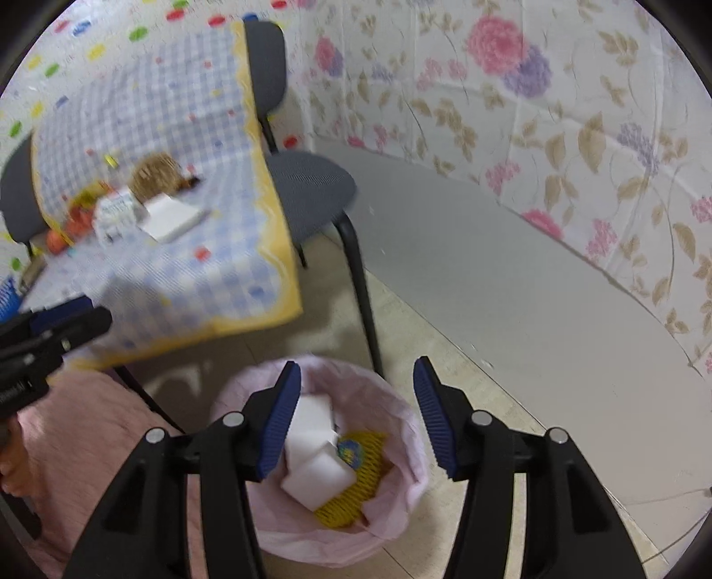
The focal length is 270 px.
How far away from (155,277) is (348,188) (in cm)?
23.9

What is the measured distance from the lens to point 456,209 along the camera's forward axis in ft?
1.585

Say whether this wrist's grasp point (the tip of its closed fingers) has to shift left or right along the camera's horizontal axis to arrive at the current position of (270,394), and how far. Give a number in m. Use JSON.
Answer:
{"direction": "left", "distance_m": 0.031}

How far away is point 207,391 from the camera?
623 millimetres

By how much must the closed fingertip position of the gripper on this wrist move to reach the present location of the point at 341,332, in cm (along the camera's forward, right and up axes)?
(62.0, -3.8, -5.0)

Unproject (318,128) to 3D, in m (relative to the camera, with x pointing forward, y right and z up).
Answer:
(0.728, -0.111, 0.532)

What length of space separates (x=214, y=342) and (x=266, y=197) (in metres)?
0.588

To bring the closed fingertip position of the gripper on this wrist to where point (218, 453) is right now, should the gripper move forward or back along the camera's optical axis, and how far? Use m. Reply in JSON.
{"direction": "back", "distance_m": 0.070}

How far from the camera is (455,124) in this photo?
0.380 m

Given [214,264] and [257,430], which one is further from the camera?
[214,264]

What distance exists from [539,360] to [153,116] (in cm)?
92.5

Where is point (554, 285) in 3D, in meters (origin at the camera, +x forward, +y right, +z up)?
(0.367, 0.330, 0.025)

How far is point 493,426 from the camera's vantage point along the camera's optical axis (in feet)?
0.227

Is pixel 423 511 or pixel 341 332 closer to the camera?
pixel 423 511

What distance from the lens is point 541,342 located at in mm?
433

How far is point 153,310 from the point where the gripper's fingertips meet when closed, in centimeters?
22.8

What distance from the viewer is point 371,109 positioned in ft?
1.702

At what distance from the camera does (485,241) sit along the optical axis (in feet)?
1.506

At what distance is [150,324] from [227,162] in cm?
39.8

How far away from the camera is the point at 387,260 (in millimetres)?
780

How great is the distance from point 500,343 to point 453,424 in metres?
0.549

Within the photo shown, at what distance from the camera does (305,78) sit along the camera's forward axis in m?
0.631

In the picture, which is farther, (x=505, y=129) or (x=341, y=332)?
(x=341, y=332)

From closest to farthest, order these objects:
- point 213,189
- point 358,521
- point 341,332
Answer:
1. point 358,521
2. point 213,189
3. point 341,332

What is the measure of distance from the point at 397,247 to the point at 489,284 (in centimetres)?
28.3

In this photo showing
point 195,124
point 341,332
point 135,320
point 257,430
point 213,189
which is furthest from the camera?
point 341,332

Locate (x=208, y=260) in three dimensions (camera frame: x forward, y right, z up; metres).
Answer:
(0.237, -0.141, 0.039)
